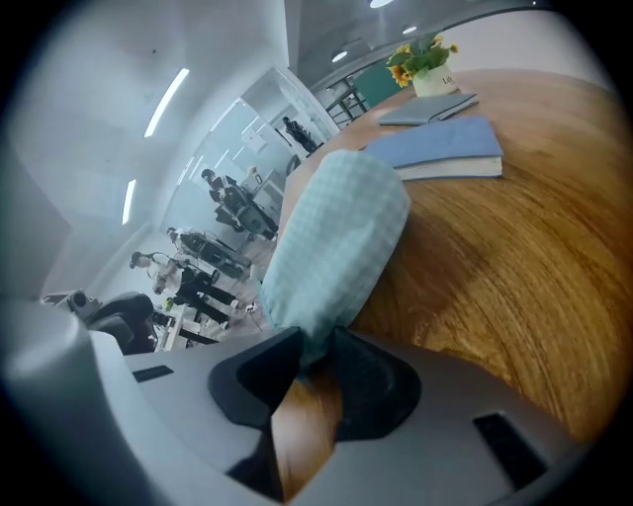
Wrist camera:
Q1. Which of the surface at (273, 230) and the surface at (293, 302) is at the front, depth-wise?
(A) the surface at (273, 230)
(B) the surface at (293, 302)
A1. B

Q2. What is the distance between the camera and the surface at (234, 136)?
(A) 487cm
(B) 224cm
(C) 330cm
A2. B

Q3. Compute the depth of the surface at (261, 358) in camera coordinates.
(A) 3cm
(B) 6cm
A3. B

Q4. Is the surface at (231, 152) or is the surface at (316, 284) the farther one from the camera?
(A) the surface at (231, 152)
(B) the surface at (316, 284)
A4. A

